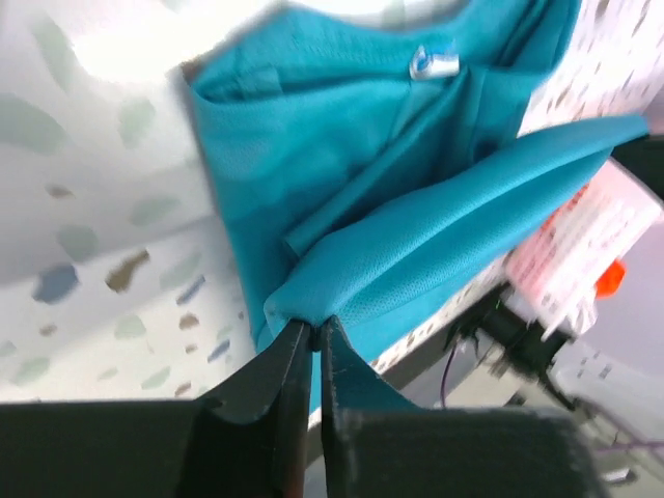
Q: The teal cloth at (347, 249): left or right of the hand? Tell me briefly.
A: The answer is right.
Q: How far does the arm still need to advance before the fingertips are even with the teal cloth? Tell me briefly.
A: Estimated 1.6 centimetres.
